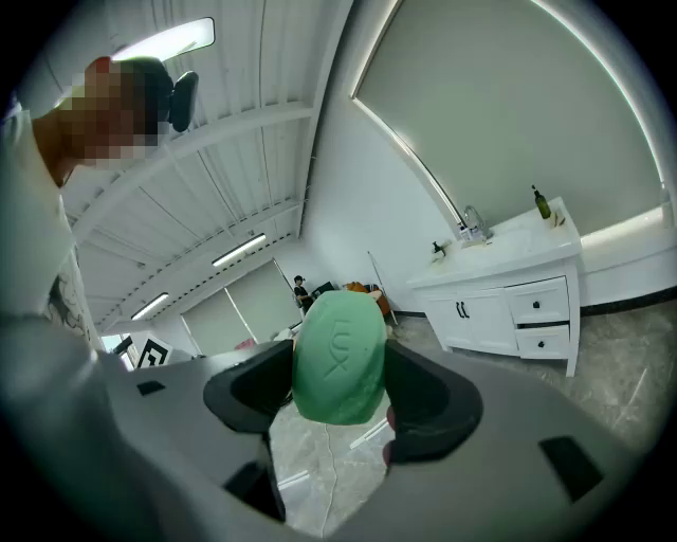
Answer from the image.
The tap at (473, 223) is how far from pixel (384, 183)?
3.0 ft.
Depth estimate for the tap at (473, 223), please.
2.8 ft.
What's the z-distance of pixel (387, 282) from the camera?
7.6 ft.
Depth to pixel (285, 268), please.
15.2 ft.
